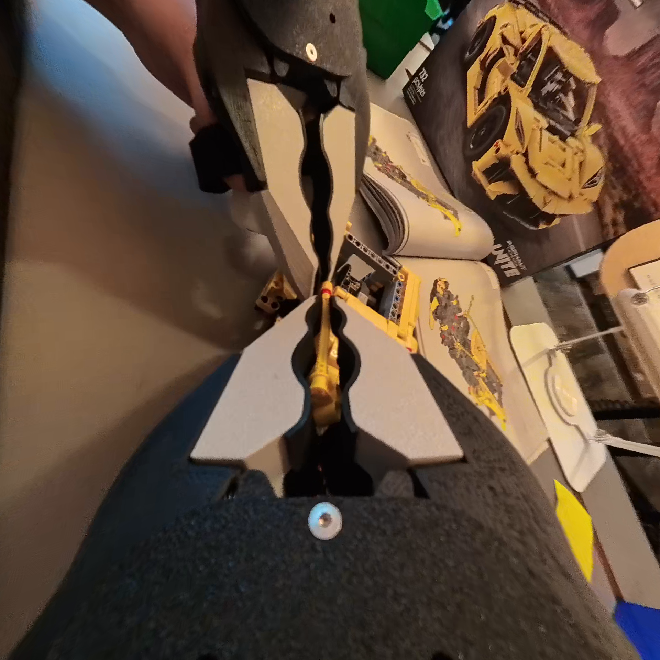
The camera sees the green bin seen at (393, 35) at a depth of 15.8 inches.
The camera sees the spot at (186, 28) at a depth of 5.1 inches.
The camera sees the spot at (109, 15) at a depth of 6.0 inches.
